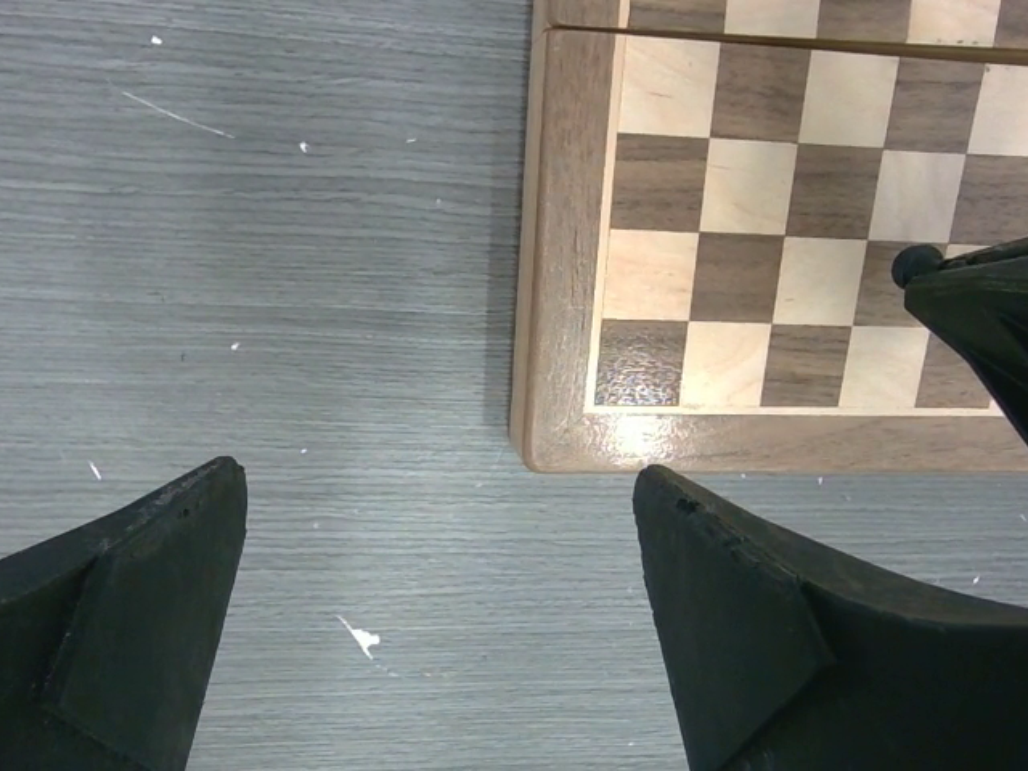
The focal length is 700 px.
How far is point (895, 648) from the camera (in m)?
0.063
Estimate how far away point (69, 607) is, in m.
0.080
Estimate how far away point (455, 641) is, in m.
0.284
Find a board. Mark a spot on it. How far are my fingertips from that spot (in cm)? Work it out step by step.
Where the fingertips would meet: at (437, 473), depth ≈ 14.9 cm
Board: at (749, 167), depth ≈ 22.5 cm
Ahead = object depth - fingertip depth = 22.5 - 14.9 = 7.6 cm
Right of the fingertips ≈ 10.0 cm
Down from the fingertips ≈ -9.0 cm
Distance = sqrt(ahead^2 + right^2 + down^2) = sqrt(7.6^2 + 10.0^2 + (-9.0)^2) = 15.5 cm
